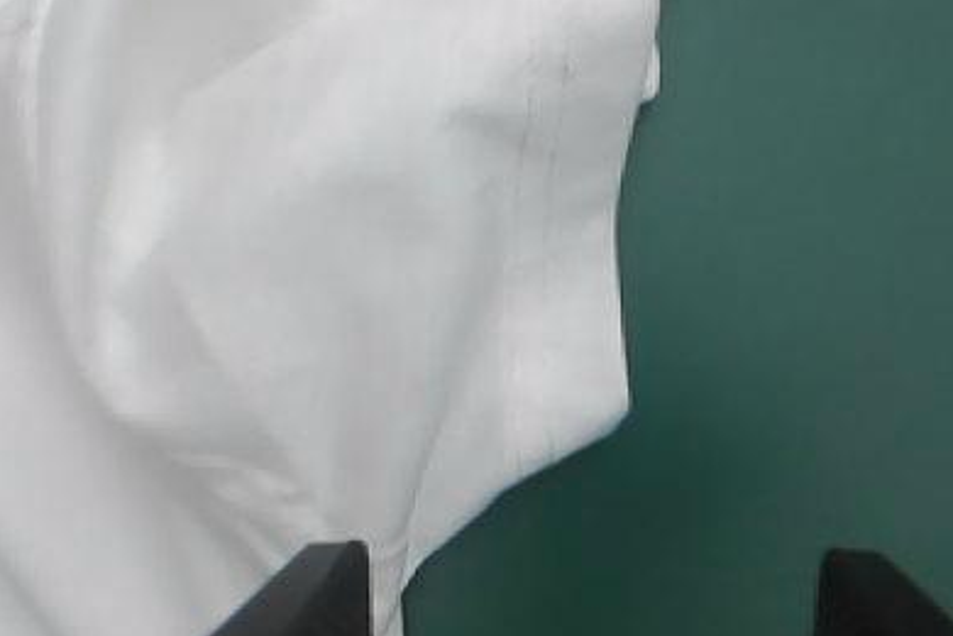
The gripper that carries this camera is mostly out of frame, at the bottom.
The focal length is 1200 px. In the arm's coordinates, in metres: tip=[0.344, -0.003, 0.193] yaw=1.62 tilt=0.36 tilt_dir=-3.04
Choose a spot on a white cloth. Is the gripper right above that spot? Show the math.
White cloth: at (221, 101)
Spot straight below the gripper: (594, 475)
Error right in the image ≈ -0.073 m
Error up in the image ≈ 0.072 m
Image right, in the arm's axes = (cos(yaw), sin(yaw)) = (cos(1.62), sin(1.62)) = (-0.049, 0.999)
Image up, in the arm's axes = (-sin(yaw), cos(yaw)) = (-0.999, -0.049)
Move = error right × image right + error up × image up = -0.073 × (-0.049, 0.999) + 0.072 × (-0.999, -0.049) = (-0.068, -0.076) m
New position = tip + move = (0.344, -0.003) + (-0.068, -0.076) = (0.276, -0.079) m
Length of the move = √((-0.068)² + (-0.076)²) = 0.102 m
Lined up (within 0.02 m)? 0.102 ≥ 0.02, so no
